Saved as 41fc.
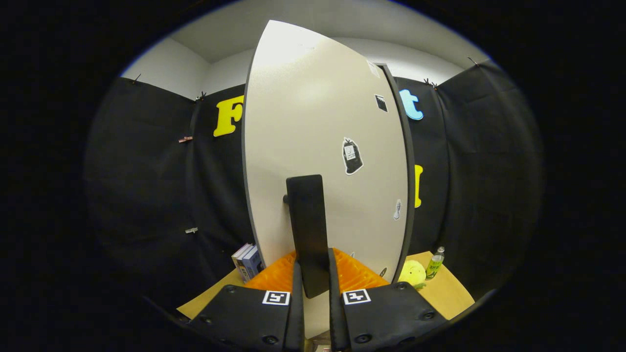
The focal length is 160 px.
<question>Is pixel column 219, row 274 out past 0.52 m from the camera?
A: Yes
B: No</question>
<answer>A</answer>
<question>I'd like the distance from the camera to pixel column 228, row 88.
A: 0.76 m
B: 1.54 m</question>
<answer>A</answer>
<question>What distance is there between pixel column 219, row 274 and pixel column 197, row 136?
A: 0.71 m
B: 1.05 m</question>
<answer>B</answer>
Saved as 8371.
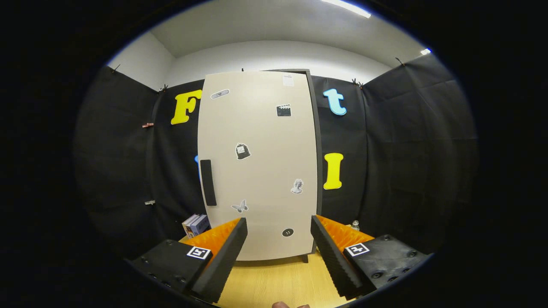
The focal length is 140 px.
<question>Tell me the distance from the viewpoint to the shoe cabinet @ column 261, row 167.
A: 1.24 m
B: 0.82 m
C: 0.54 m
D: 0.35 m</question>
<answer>D</answer>
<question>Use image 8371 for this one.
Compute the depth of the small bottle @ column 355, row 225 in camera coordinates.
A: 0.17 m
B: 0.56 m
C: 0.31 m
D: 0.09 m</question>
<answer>B</answer>
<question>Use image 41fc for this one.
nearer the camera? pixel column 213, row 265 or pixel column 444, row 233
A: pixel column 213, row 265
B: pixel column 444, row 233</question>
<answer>A</answer>
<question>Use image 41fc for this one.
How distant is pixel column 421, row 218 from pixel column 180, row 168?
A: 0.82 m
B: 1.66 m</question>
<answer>B</answer>
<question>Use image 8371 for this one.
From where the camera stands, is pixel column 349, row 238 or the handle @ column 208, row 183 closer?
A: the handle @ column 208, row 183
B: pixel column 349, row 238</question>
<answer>B</answer>
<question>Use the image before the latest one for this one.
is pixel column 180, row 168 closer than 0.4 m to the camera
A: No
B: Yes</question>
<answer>A</answer>
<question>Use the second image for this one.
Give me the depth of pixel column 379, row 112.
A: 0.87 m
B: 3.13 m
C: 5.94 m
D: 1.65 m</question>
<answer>A</answer>
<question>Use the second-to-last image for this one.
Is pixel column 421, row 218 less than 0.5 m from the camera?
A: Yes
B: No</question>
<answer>B</answer>
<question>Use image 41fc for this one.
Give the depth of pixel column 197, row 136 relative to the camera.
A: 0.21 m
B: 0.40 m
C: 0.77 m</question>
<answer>C</answer>
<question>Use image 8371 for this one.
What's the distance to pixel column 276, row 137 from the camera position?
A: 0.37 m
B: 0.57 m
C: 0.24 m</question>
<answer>A</answer>
